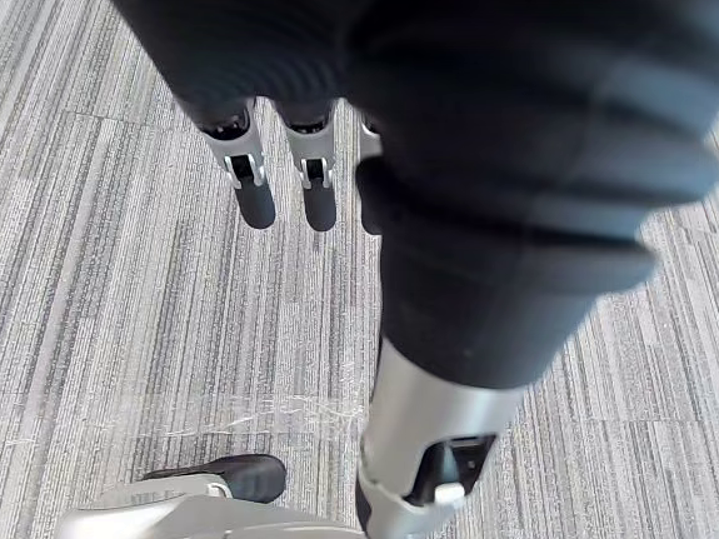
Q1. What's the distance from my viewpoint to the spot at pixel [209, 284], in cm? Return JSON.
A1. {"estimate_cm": 60.0}

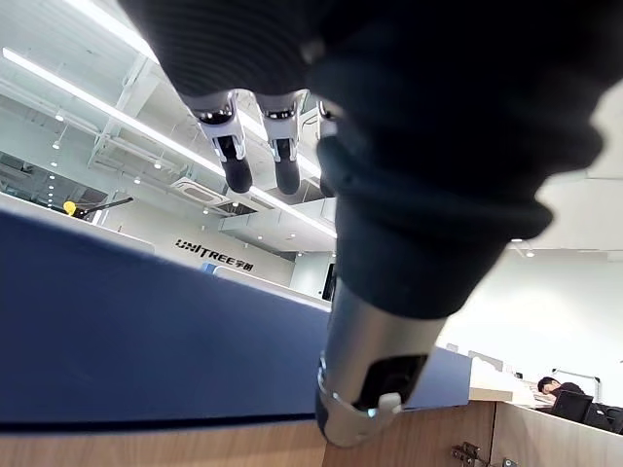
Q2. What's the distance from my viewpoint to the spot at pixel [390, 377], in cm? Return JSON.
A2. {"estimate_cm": 6.6}

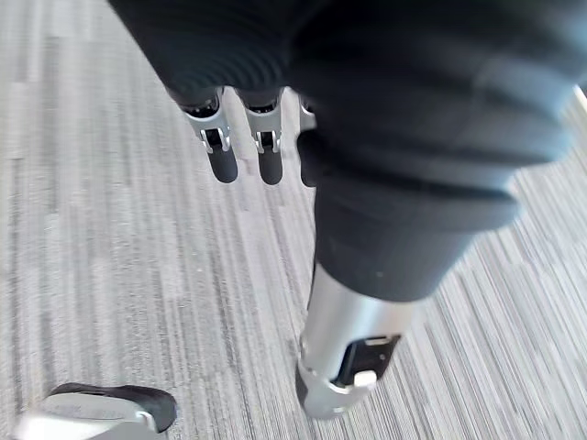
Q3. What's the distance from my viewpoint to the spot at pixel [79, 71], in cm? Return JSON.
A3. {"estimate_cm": 62.0}

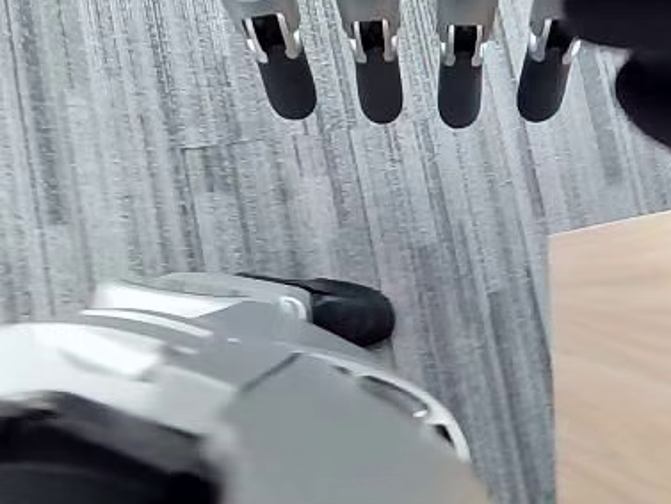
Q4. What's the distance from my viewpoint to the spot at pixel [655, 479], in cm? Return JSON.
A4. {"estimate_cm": 40.9}

